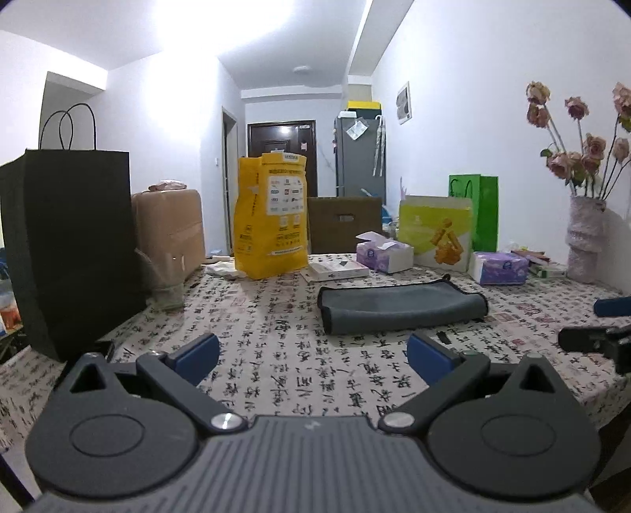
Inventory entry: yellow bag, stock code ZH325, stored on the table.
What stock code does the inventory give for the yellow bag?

The stock code for the yellow bag is ZH325.

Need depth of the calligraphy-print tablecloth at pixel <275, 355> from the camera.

Around 1.3 ft.

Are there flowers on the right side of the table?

Yes, there are.

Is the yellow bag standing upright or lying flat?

Upright

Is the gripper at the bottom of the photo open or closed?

Open

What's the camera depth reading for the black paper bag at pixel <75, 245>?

Around 1.2 ft.

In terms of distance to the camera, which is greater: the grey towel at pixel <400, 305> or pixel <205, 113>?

Pixel <205, 113>.

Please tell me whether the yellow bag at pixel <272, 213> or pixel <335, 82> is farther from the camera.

Pixel <335, 82>.

